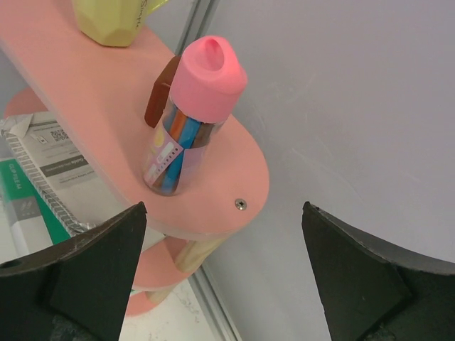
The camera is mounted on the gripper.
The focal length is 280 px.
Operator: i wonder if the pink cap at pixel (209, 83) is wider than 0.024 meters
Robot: Yes
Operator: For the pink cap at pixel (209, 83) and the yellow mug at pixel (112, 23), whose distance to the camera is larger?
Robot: The yellow mug, by depth.
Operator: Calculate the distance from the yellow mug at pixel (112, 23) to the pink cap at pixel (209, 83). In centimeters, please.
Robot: 21.1 centimeters or so.
